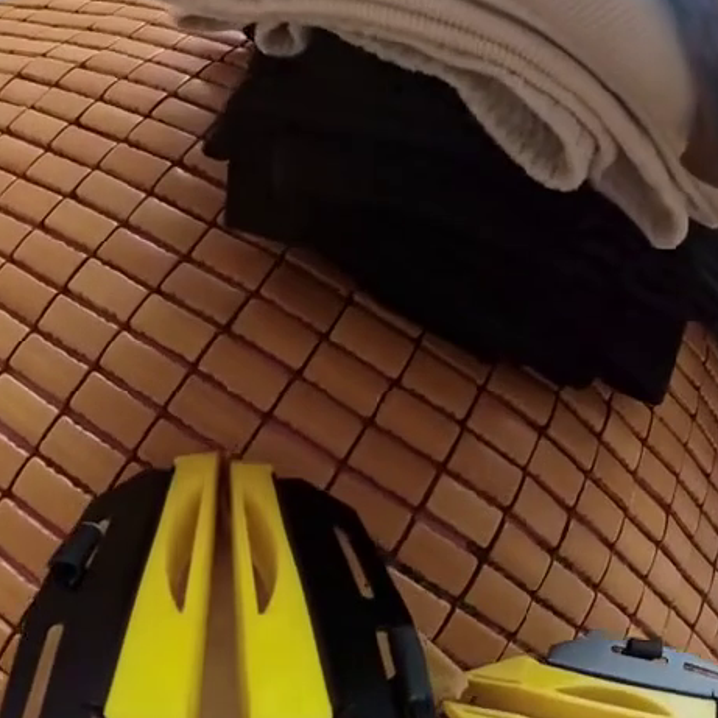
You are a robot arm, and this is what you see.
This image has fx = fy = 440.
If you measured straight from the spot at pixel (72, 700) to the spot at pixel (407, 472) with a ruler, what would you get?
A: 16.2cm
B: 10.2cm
A: 16.2cm
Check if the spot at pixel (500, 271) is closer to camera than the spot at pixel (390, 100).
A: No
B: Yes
A: No
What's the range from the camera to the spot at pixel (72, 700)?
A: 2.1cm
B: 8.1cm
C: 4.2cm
C: 4.2cm
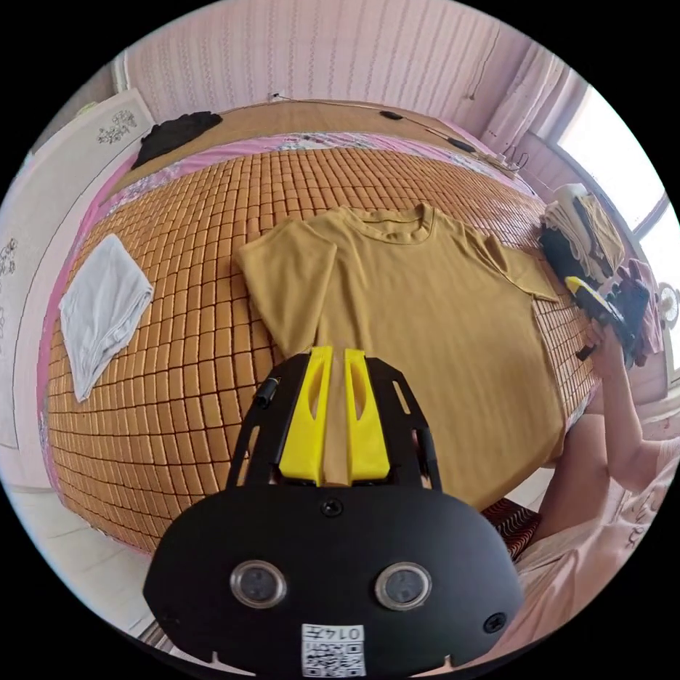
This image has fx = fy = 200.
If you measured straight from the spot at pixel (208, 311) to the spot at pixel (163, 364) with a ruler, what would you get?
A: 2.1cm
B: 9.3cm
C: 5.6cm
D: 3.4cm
B: 9.3cm
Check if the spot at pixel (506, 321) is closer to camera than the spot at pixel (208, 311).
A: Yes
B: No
B: No
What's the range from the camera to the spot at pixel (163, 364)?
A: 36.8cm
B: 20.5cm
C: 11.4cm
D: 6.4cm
B: 20.5cm
